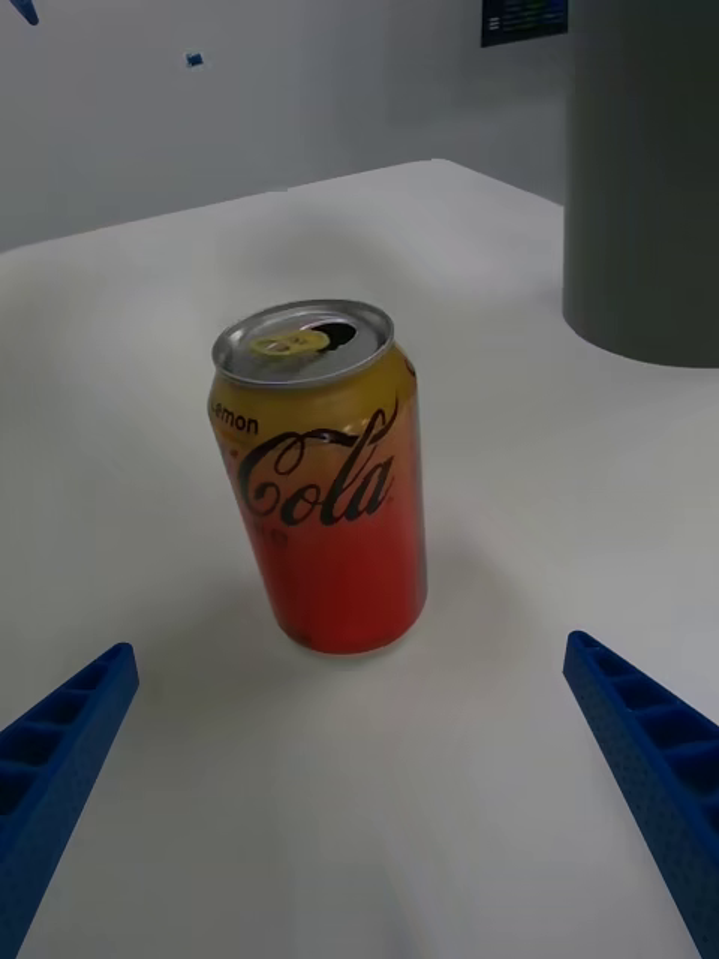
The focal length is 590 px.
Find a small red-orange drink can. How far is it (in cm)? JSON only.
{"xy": [318, 438], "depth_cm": 16.1}
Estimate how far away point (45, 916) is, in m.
0.165
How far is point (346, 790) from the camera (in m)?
0.187
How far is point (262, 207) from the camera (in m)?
0.755
